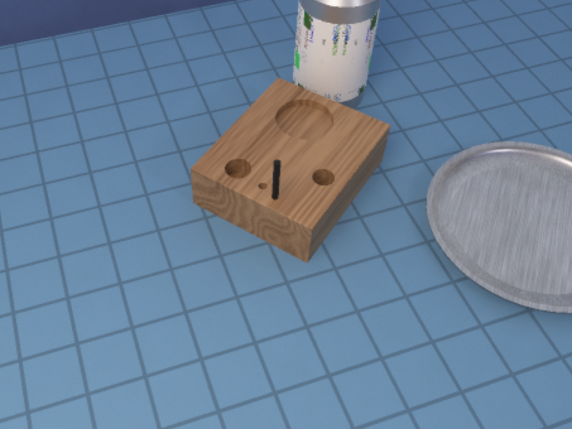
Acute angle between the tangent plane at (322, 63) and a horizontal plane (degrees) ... 90
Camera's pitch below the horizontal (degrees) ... 51
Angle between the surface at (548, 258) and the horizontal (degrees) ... 0
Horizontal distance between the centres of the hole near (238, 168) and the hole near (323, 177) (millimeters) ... 67
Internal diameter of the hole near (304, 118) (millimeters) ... 49
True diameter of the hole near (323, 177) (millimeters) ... 18
